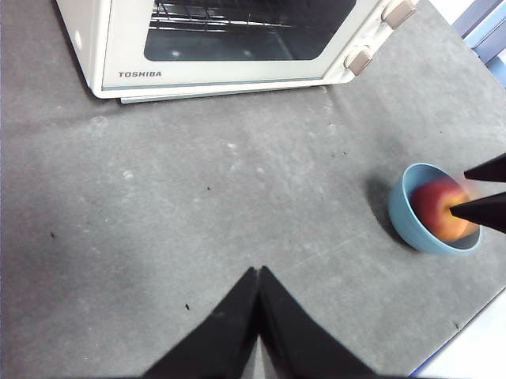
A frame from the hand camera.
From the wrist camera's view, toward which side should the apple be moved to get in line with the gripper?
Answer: left
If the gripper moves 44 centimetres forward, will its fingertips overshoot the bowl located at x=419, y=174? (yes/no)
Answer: yes
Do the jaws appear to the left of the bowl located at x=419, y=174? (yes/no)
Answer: yes
